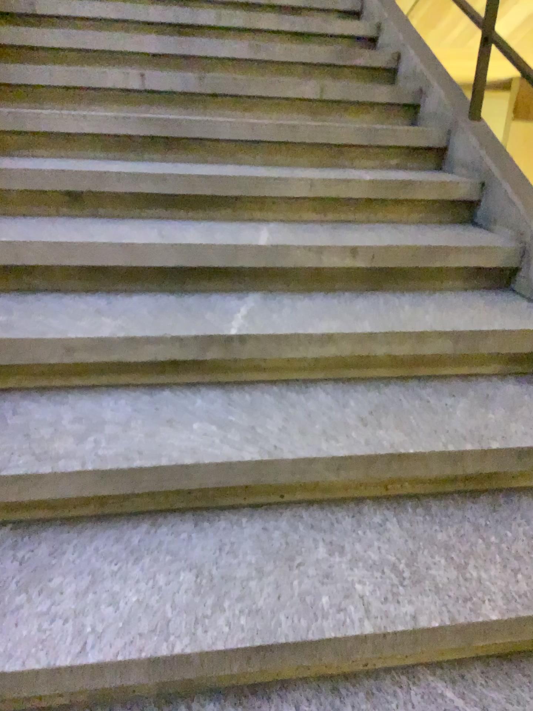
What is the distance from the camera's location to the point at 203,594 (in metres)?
1.08

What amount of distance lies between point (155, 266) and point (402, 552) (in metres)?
1.09

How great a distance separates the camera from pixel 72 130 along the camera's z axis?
214cm

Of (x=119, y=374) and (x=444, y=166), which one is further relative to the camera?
(x=444, y=166)

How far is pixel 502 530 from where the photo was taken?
4.20 feet

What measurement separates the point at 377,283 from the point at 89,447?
1.02 m

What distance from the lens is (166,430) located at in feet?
4.29

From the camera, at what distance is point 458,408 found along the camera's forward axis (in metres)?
1.47

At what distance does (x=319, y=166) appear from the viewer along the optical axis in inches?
93.3

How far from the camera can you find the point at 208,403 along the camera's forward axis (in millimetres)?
1440

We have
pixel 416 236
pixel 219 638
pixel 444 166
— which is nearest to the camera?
pixel 219 638

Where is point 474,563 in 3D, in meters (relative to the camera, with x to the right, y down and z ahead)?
(0.42, 0.43, 1.18)

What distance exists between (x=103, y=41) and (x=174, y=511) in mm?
2217

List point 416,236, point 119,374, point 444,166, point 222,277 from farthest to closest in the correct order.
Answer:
point 444,166
point 416,236
point 222,277
point 119,374

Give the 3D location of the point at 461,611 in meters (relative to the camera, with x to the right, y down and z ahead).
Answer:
(0.35, 0.48, 1.08)

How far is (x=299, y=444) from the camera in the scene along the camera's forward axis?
1.29m

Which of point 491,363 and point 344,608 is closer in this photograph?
point 344,608

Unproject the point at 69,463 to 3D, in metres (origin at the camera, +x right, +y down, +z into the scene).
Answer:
(-0.39, 0.23, 1.18)

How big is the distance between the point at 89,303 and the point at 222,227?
1.66 ft

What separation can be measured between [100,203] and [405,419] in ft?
4.12

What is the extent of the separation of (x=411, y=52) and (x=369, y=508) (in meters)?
2.21

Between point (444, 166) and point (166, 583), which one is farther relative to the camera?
point (444, 166)

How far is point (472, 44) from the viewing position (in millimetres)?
3791
